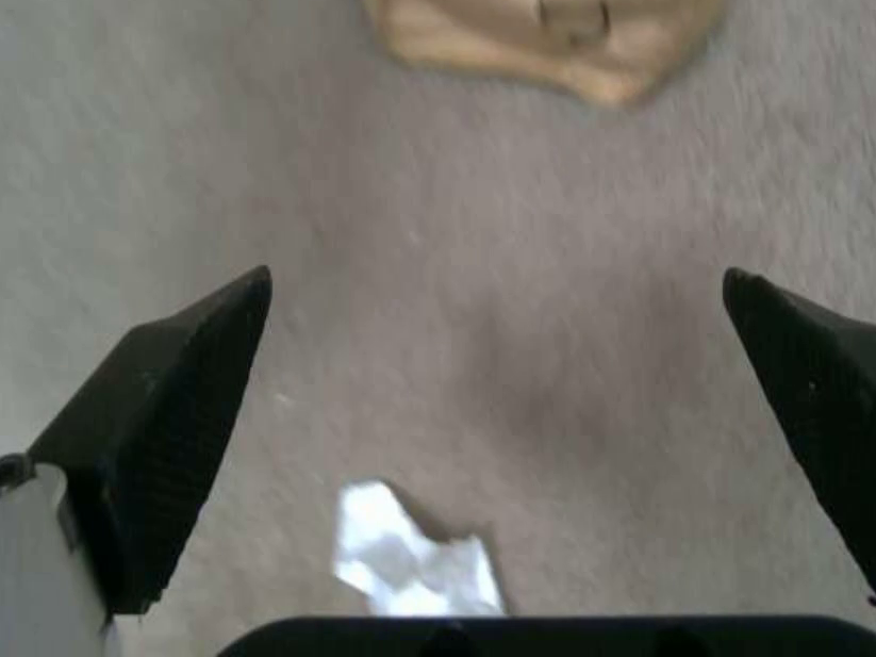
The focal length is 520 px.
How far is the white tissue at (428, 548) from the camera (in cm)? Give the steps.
Physical span: about 6.9 cm
Edges: (334, 548), (486, 548)
Apparent span = 486 - 334 = 152 px
Distance from the camera = focal length * physical span / apparent span = 520 * 6.9 / 152 = 23.6 cm
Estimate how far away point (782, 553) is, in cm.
22.6
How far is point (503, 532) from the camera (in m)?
0.232
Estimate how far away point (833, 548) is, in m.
0.227
